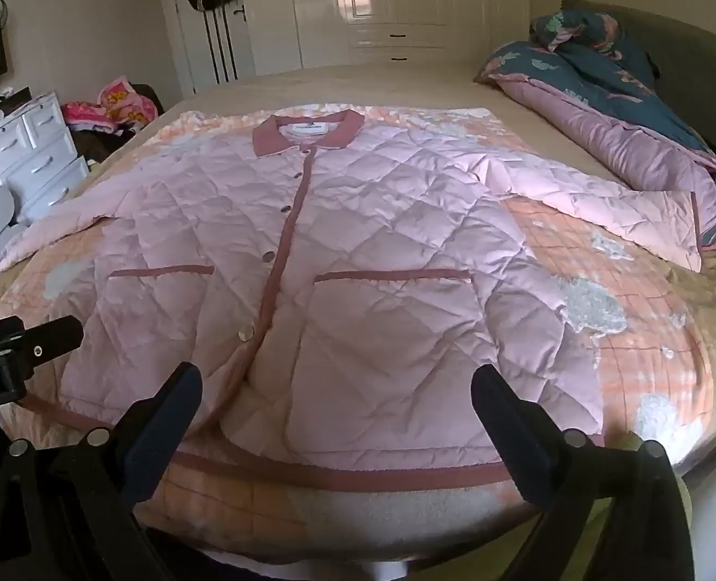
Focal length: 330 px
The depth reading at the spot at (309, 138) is 58.2 cm.
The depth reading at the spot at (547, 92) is 74.2 cm.
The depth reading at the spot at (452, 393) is 20.4 cm.
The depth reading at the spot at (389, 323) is 25.4 cm.
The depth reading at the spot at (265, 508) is 19.0 cm.
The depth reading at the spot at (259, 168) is 50.0 cm.
